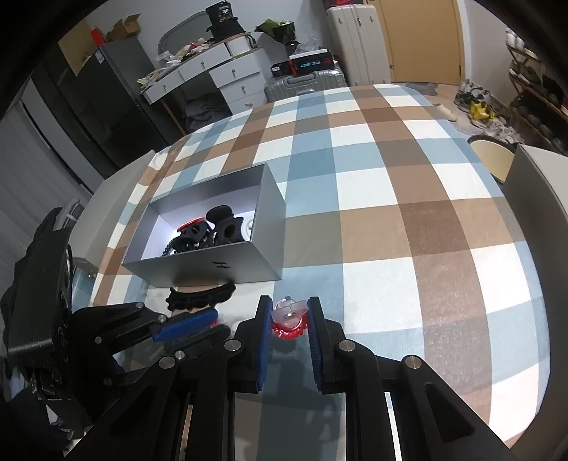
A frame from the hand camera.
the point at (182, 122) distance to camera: 158.2cm.
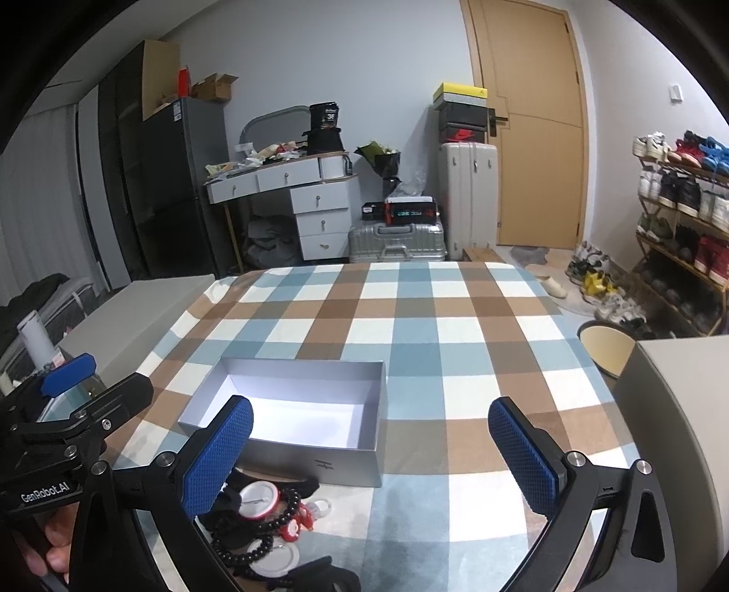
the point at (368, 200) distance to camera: 182.7cm.
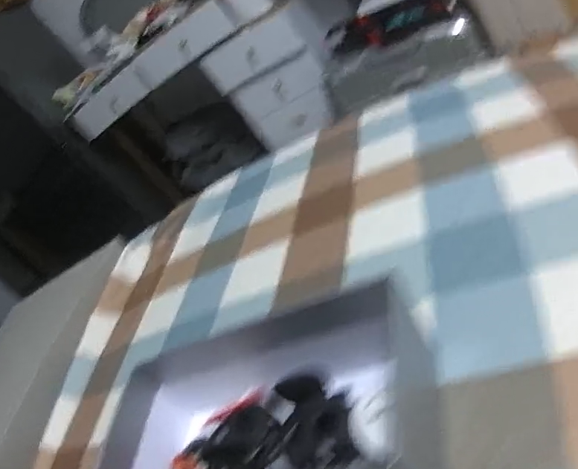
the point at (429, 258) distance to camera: 29.7cm.
